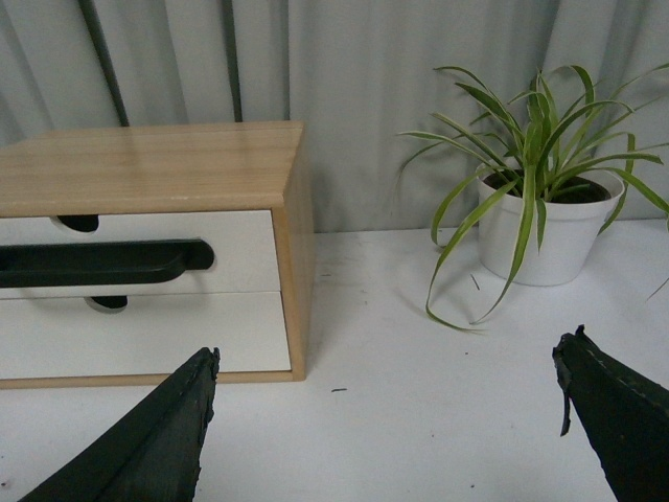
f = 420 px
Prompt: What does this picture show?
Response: A wooden cabinet with white fronts and a black handle sits on a white surface near a potted green plant, with a grey curtain behind and dark gripper fingers in the foreground.

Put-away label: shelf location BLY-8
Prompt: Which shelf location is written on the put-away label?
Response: BLY-8

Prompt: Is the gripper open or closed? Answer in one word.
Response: Open

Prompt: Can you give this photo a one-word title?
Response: Tabletop

Prompt: between the point at column 525, row 63 and the point at column 247, row 198 which is further from camera
Answer in a sentence.
Response: The more distant is the point at column 525, row 63.

